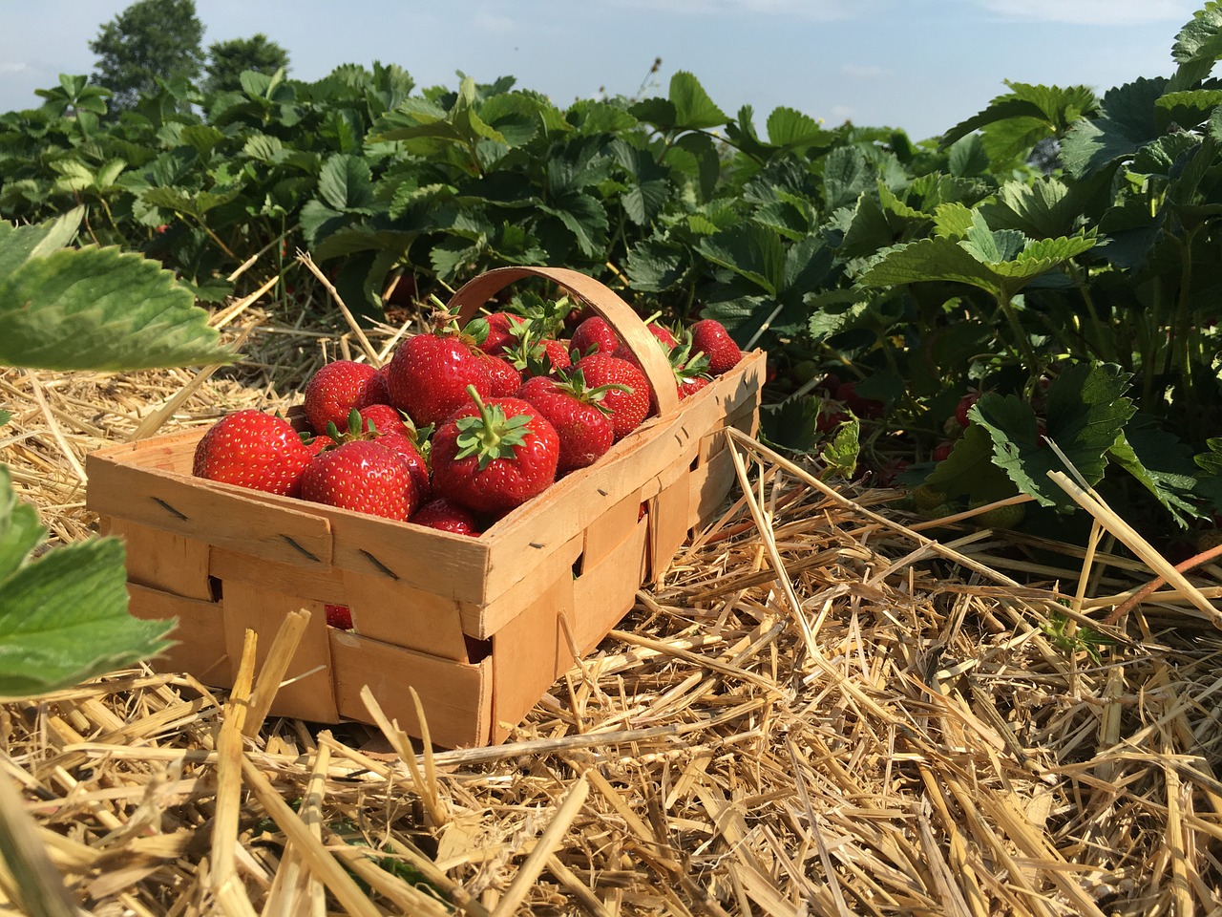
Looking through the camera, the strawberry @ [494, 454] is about 51 centimetres away.
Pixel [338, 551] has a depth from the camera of 48 centimetres.
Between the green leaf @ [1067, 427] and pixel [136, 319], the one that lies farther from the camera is the green leaf @ [1067, 427].
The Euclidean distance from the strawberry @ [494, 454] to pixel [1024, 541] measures 30 centimetres.
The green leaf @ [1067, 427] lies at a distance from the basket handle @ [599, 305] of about 23 centimetres.
